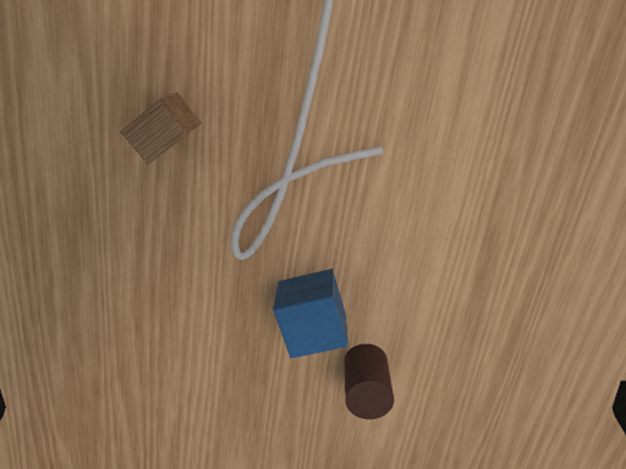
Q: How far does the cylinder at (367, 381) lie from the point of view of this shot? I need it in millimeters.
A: 382 mm
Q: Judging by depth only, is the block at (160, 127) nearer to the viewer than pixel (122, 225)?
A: Yes
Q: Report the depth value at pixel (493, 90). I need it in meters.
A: 0.341 m
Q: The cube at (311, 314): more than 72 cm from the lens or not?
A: No
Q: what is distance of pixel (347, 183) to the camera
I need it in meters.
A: 0.371 m
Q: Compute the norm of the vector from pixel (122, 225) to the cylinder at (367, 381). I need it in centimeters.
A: 23.0 cm
